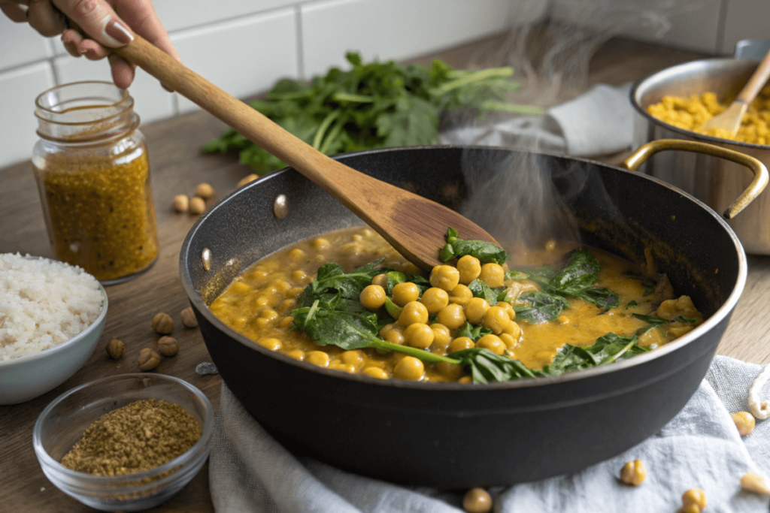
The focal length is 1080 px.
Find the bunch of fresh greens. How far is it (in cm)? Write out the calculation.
Pixel: (371, 107)
Edges: (204, 145), (514, 82)
Size in the image = sqrt((514 - 204)^2 + (145 - 82)^2) = 316 px
Real size ≈ 24.1 cm
Depth = focal length * real size / size in the image = 1080 * 24.1 / 316 = 82.4 cm
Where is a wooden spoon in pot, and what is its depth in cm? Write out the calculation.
Pixel: (333, 176)
Edges: (124, 46), (493, 241)
Size in the image = sqrt((493 - 124)^2 + (241 - 46)^2) = 417 px
Real size ≈ 24.0 cm
Depth = focal length * real size / size in the image = 1080 * 24.0 / 417 = 62.2 cm
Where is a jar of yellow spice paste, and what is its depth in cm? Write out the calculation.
Pixel: (95, 180)
Edges: (74, 83), (117, 282)
Size in the image = sqrt((117 - 74)^2 + (282 - 83)^2) = 204 px
Real size ≈ 12.0 cm
Depth = focal length * real size / size in the image = 1080 * 12.0 / 204 = 63.5 cm
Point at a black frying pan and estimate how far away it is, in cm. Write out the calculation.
Pixel: (469, 412)
Edges: (207, 339), (727, 320)
Size in the image = sqrt((727 - 207)^2 + (339 - 320)^2) = 520 px
Real size ≈ 23.6 cm
Depth = focal length * real size / size in the image = 1080 * 23.6 / 520 = 49.0 cm
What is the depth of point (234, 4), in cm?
87.2
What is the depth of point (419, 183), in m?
0.687
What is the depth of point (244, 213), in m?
0.637
